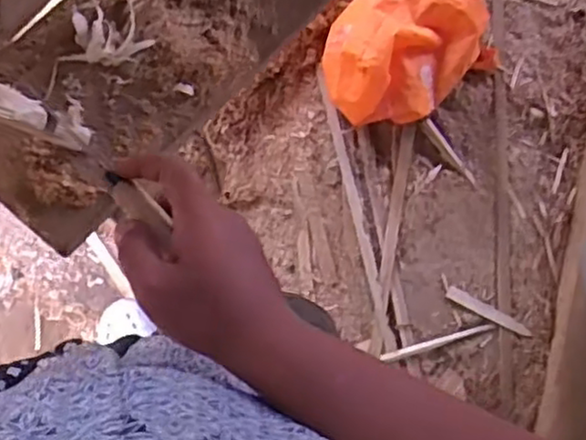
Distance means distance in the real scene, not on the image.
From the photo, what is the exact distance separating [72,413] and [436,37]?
1226 mm

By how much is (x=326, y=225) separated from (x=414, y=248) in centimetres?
17.6

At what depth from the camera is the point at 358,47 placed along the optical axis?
127.7 centimetres

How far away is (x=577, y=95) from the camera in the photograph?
4.984 feet

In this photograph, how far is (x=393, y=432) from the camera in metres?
0.35

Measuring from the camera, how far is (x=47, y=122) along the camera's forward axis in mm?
474

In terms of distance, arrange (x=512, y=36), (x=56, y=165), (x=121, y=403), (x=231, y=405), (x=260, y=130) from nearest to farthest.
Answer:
(x=121, y=403) → (x=231, y=405) → (x=56, y=165) → (x=260, y=130) → (x=512, y=36)

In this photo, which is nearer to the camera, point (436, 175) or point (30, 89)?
point (30, 89)

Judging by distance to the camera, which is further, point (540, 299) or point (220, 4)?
point (540, 299)

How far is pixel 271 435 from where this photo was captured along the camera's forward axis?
337mm

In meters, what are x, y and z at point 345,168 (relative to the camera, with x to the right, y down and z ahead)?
(0.103, -0.101, 1.397)

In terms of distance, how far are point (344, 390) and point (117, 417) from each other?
122mm

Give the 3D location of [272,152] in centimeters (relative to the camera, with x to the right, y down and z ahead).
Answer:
(-4.0, -12.7, 135.3)

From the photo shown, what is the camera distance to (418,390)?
0.36 metres

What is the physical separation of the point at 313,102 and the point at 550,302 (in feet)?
1.98

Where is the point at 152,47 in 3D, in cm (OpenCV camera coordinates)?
(-11.5, -14.1, 58.3)

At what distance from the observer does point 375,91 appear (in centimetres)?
131.6

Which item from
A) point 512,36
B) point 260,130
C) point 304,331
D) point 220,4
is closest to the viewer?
point 304,331

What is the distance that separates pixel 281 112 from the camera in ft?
4.53

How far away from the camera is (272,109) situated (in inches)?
54.04

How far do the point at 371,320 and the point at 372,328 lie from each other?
0.01m

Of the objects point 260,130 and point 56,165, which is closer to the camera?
point 56,165

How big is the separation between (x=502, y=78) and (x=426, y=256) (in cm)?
42.6
